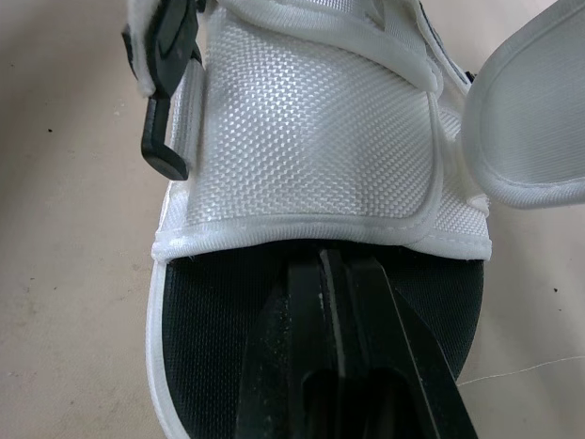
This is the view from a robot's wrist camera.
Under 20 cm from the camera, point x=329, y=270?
yes
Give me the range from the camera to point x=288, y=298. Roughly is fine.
7 cm
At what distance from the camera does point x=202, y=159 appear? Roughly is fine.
9 cm
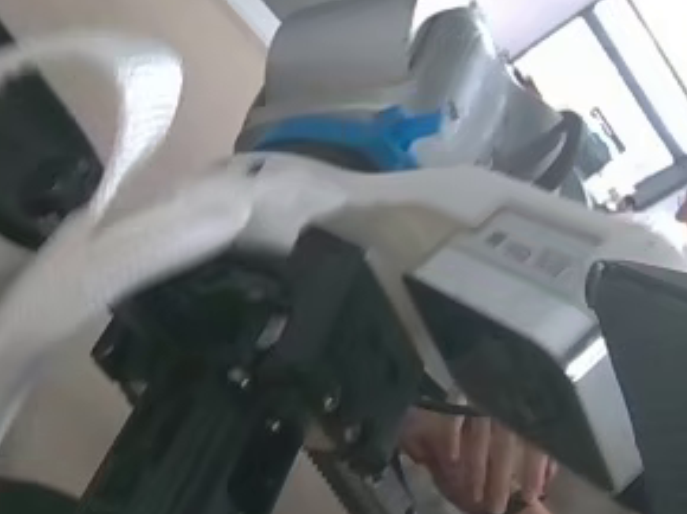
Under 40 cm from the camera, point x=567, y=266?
yes
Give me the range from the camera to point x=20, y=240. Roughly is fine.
20 cm
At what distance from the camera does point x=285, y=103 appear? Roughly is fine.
24 cm
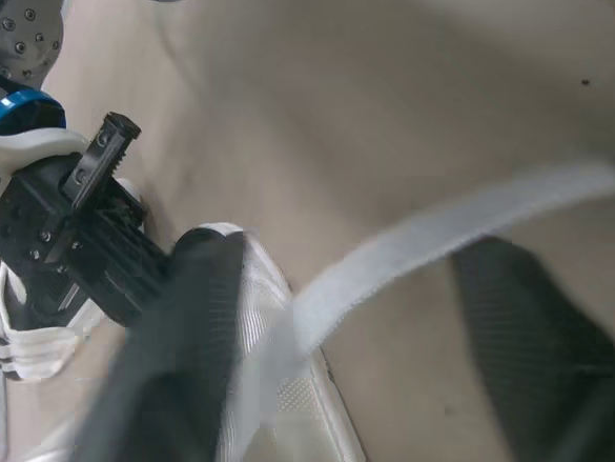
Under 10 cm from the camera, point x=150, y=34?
no
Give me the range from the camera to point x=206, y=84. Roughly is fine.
23 cm
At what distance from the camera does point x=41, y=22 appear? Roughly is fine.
21 cm
